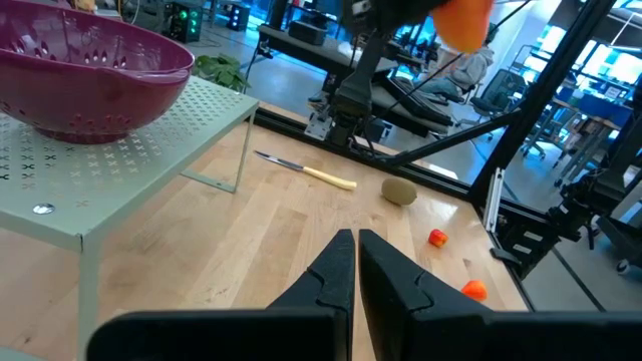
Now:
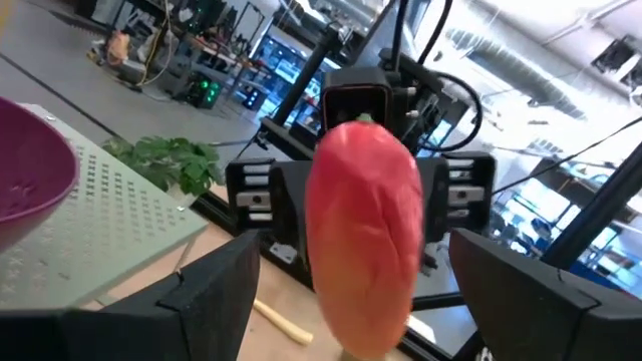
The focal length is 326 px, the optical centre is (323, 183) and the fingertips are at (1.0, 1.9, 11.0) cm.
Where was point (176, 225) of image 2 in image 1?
[238, 103]
